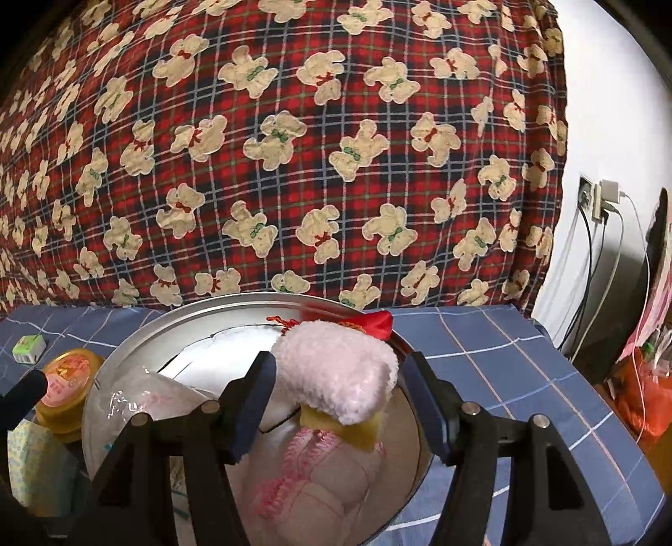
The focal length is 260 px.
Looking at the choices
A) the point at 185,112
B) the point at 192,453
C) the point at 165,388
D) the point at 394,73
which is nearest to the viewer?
the point at 192,453

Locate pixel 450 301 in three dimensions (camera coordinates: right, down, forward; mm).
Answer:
(186, 20, 405)

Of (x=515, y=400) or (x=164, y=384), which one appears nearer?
(x=164, y=384)

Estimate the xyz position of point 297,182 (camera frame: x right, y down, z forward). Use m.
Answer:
(-0.052, -0.133, 0.299)

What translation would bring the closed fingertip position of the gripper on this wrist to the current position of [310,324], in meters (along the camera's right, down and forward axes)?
(-0.020, -0.013, 0.042)

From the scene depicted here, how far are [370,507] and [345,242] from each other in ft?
0.992

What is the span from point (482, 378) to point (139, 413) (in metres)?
0.316

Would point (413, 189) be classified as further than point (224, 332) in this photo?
Yes

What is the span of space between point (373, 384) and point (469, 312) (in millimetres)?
334

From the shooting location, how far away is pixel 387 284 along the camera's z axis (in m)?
0.378

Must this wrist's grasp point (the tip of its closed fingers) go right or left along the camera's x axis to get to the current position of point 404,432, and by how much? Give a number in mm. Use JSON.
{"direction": "right", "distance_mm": 50}

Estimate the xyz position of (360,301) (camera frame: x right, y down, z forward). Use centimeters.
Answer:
(3.3, 1.8, 38.7)

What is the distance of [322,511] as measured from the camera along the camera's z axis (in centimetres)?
9.9

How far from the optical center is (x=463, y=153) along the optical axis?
29.0 centimetres

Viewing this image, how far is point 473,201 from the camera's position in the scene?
0.336m

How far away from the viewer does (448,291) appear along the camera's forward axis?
1.309 ft

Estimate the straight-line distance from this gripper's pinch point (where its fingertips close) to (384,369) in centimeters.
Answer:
2.7

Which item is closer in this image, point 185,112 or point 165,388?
point 165,388

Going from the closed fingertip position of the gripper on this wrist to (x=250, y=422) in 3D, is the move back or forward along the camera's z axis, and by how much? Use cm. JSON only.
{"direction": "back", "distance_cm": 5.0}

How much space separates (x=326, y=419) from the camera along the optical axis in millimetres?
154

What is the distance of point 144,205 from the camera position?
10.14 inches

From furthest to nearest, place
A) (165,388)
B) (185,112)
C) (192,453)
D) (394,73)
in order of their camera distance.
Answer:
1. (394,73)
2. (185,112)
3. (165,388)
4. (192,453)

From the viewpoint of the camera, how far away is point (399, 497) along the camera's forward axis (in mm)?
126

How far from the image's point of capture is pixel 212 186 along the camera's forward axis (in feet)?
0.896

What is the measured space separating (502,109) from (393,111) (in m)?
0.199

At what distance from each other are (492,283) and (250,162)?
42.8 centimetres

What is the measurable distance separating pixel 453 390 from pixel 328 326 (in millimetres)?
97
